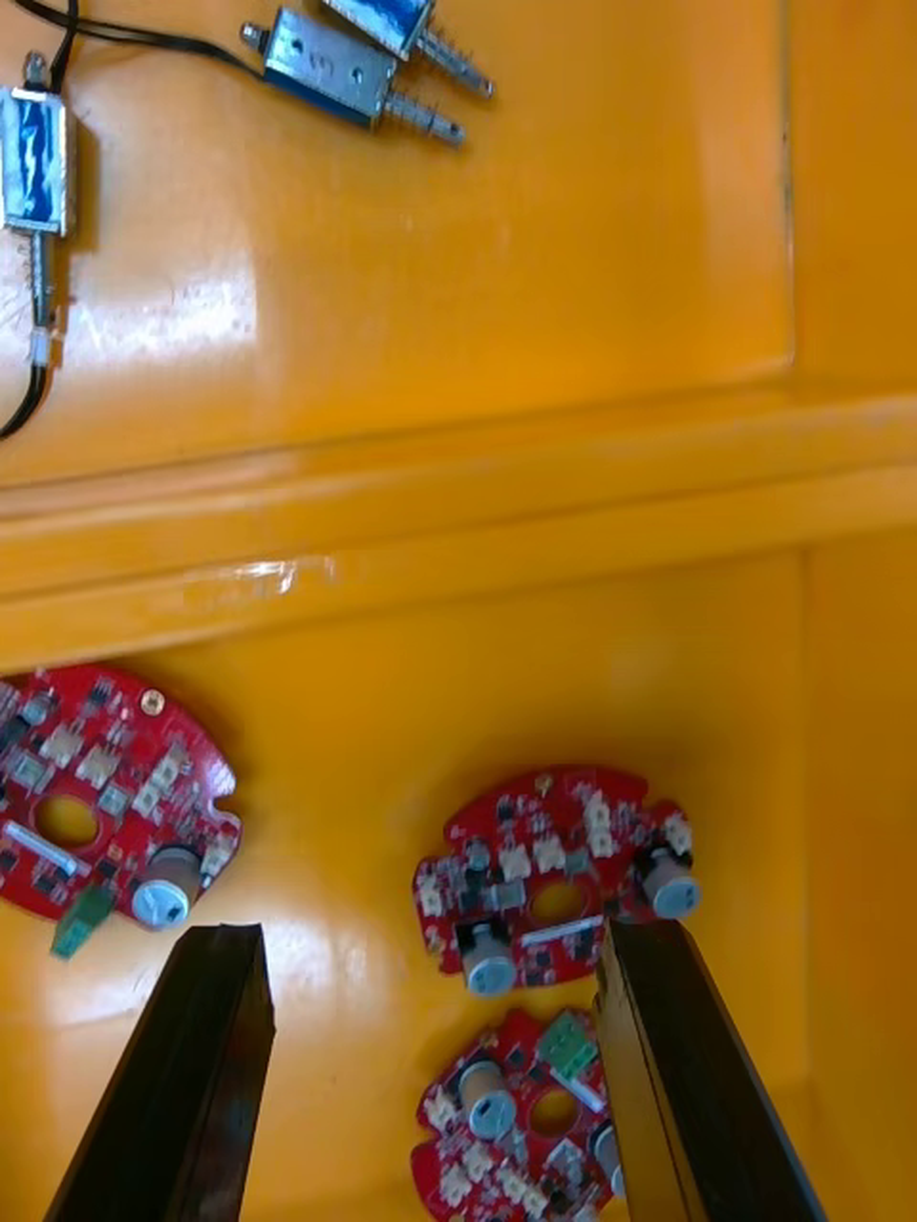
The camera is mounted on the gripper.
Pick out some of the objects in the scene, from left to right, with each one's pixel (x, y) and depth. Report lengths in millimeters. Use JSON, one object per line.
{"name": "red circuit board", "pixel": [151, 778], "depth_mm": 215}
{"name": "yellow plastic bin", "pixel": [425, 476], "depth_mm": 155}
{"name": "red circuit board", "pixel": [532, 1175], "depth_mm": 270}
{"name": "red circuit board", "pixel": [585, 827], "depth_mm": 236}

